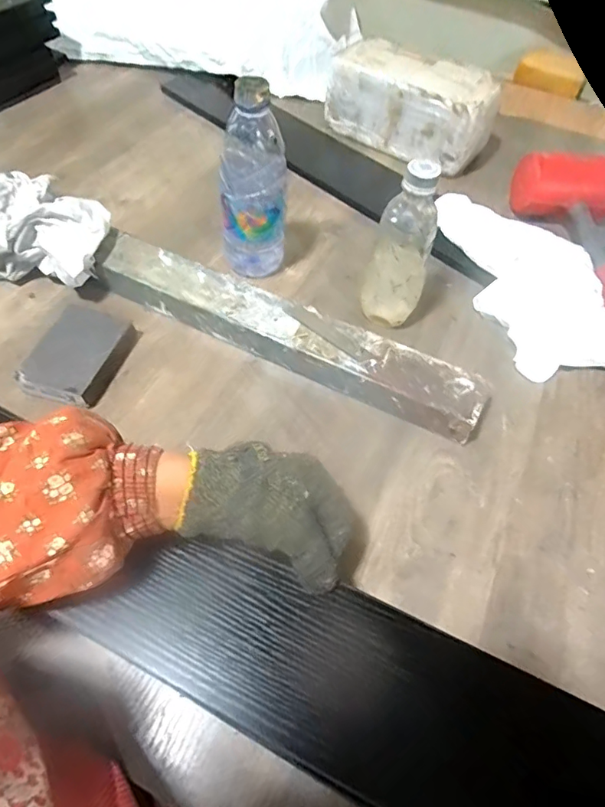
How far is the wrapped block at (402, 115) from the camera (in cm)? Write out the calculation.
Edges: (328, 80), (492, 131)
Physical size ≈ 24.7 cm
Apparent size = √((492 - 328)² + (131 - 80)²) = 172 px
Focal length ≈ 500 px
Depth = focal length · physical size / apparent size = 500 · 24.7 / 172 = 71.8 cm
